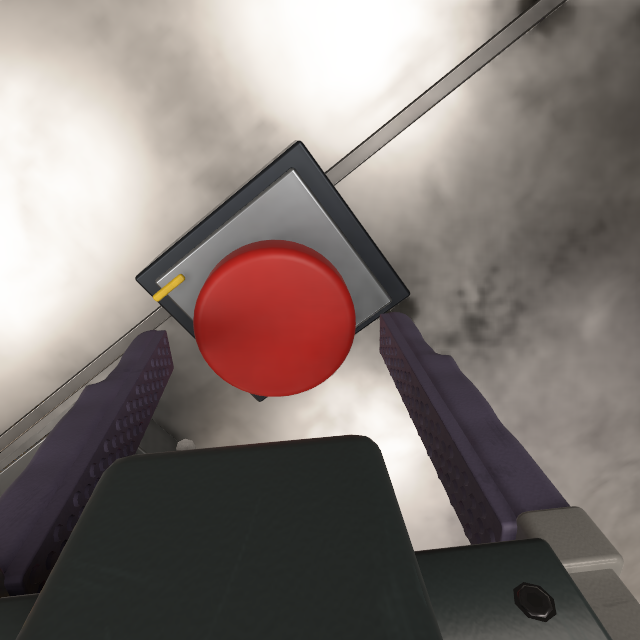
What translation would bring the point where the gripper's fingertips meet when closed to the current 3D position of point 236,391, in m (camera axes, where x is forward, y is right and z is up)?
(0.149, -0.045, -0.045)

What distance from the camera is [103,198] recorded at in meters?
0.26

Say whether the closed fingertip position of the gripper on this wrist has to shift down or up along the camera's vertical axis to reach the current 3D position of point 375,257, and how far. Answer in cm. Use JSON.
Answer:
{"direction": "up", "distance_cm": 4.1}

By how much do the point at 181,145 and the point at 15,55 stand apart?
0.302ft

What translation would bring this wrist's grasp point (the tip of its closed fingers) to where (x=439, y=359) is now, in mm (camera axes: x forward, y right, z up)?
(-38, 53, -4)

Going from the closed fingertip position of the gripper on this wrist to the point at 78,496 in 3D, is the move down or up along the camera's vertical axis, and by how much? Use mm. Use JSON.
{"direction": "down", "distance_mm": 28}

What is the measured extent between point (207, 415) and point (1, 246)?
17.2 centimetres

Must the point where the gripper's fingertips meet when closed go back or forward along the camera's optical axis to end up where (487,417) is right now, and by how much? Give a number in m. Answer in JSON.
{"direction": "back", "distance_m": 0.064}

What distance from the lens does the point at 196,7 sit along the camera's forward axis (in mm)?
225

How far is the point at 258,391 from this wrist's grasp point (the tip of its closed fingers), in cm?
3.2

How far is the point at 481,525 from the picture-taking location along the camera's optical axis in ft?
0.28

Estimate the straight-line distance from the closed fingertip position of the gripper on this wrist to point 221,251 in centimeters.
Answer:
6.8

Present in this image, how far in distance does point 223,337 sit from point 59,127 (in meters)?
0.17

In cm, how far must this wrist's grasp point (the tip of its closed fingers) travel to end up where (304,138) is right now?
14.4

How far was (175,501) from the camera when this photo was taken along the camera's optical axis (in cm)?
4.2

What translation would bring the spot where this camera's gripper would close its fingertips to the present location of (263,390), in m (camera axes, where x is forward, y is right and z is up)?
(0.020, -0.008, -0.023)

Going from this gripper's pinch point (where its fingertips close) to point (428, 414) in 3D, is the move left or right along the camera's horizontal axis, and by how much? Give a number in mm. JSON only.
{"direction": "right", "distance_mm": 46}

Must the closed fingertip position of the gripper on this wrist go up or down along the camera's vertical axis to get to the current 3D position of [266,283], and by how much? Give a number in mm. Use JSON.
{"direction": "up", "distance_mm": 22}

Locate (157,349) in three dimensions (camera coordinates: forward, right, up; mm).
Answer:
(149, -56, -10)

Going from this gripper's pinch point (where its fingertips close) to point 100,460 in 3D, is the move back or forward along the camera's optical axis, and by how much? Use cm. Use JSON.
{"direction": "back", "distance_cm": 6.7}
